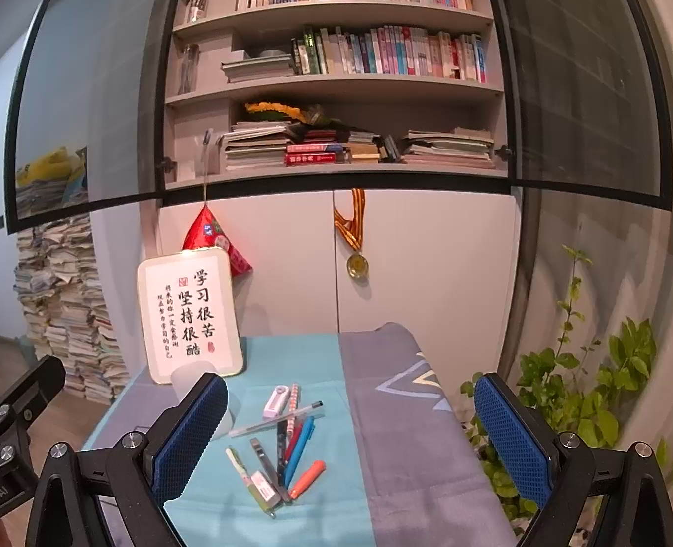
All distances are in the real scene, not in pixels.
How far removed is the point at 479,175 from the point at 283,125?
562mm

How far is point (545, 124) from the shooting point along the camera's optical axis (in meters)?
0.638

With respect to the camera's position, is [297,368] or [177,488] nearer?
[177,488]

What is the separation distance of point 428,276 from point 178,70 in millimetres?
1002

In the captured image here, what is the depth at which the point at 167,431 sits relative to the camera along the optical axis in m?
0.068

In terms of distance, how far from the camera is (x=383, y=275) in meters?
0.815

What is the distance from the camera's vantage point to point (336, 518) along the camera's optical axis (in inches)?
9.81

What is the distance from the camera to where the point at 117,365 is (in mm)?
963

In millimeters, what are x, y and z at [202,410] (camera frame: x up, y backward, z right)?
(-44, -85, -44)

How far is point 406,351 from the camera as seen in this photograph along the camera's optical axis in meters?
0.579

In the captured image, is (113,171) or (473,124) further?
(473,124)

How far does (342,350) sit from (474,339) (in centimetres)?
50.2

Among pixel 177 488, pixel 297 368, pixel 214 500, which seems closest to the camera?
pixel 177 488

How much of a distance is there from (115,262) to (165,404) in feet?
1.840

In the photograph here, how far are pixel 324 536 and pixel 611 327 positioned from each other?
72.5cm

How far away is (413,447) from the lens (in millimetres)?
346

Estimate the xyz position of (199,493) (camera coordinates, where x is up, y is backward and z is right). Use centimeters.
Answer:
(-26.1, -27.0, -17.1)

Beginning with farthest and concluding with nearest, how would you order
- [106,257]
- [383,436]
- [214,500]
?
[106,257] → [383,436] → [214,500]

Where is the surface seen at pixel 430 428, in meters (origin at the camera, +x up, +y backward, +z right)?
(-0.218, -0.376, 0.131)

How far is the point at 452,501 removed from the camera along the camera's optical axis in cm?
25.1

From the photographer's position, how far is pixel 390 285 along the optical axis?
2.697 feet

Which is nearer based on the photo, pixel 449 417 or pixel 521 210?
pixel 449 417

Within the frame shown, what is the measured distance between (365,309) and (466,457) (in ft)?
1.818
